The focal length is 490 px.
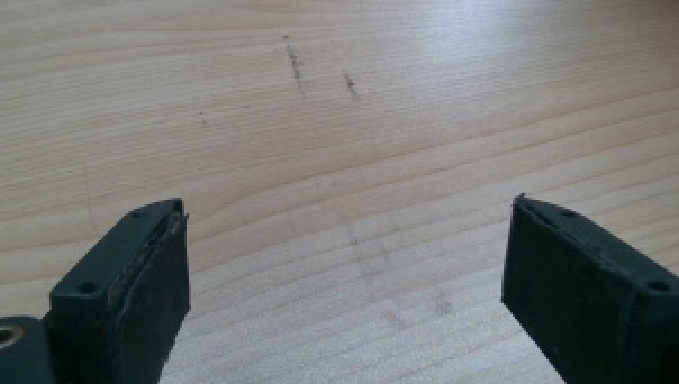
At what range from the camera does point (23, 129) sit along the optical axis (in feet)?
0.656

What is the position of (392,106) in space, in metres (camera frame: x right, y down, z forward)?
(0.024, -0.040, 0.234)

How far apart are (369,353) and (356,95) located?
0.124 meters

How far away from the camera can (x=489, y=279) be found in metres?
0.185

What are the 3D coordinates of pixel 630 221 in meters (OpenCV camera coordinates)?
(0.116, 0.012, 0.206)

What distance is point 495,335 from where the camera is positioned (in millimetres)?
172

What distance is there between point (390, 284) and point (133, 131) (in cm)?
12.8

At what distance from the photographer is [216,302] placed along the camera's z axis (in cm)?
16.5

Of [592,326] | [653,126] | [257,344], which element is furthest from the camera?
[653,126]

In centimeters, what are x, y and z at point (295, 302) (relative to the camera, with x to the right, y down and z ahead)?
(-1.6, 3.9, 17.0)

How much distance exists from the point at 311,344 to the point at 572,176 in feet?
0.442

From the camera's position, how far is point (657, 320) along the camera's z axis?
7.3 cm

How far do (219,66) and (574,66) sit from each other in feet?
0.589

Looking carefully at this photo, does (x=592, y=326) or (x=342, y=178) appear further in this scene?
(x=342, y=178)

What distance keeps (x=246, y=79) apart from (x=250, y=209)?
7.7cm

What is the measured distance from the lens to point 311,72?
0.243 m

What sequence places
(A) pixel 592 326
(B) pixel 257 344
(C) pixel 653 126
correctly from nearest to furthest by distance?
(A) pixel 592 326
(B) pixel 257 344
(C) pixel 653 126

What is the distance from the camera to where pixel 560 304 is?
0.088 m

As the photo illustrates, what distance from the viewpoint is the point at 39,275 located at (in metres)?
0.159

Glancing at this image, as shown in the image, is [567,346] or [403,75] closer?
[567,346]

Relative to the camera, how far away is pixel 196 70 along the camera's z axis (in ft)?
0.779

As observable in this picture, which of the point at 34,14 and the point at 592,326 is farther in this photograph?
the point at 34,14
